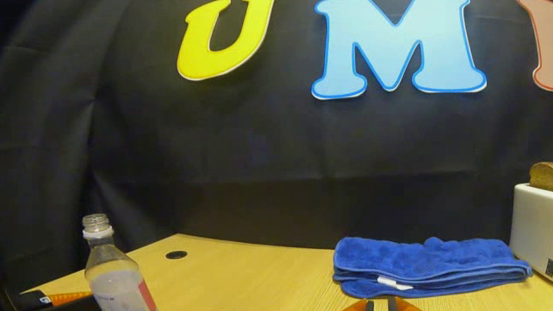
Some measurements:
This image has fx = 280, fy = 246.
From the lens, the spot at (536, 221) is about 304 mm away.
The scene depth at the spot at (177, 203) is 778 mm.
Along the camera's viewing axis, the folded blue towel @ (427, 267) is 369 mm out.
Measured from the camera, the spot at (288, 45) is 654 mm away.
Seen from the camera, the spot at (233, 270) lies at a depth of 527 mm.
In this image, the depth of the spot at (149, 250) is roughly 683 mm.
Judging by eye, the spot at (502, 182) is 444 mm from the camera.
